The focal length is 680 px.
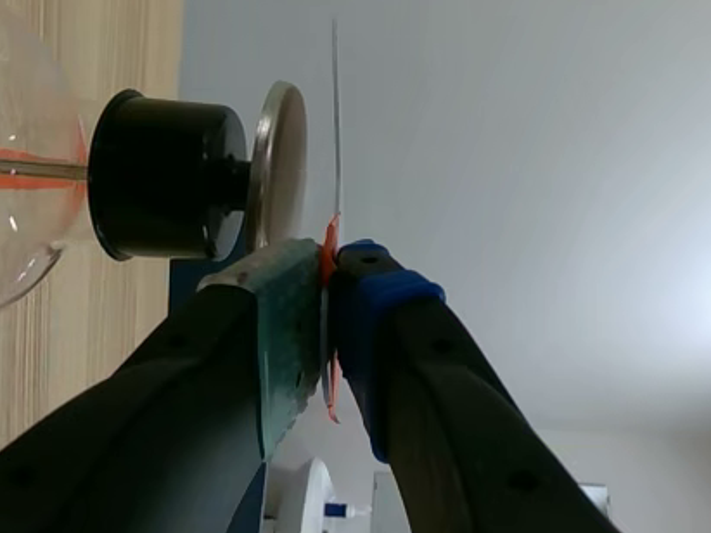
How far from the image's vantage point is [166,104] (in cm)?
15.3

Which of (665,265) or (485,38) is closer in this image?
(485,38)

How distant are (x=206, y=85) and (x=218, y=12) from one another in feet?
0.590

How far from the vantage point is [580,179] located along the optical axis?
4.553 ft

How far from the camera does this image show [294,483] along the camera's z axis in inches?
89.82

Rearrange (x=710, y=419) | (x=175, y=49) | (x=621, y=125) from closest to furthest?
(x=175, y=49)
(x=621, y=125)
(x=710, y=419)

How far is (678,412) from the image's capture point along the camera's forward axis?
2432mm

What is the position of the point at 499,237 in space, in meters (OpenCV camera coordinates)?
(0.341, -0.068, 1.587)

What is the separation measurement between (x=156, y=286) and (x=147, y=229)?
0.398 m

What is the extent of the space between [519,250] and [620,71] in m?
0.573

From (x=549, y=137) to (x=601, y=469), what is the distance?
1.775 metres

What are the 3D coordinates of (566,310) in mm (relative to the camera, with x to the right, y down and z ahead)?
(593, 123, 1872)

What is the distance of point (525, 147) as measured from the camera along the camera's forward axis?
1317mm

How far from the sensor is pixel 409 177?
142.3 cm

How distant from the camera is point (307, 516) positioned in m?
2.284

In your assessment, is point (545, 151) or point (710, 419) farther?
point (710, 419)

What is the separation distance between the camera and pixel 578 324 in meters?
1.945
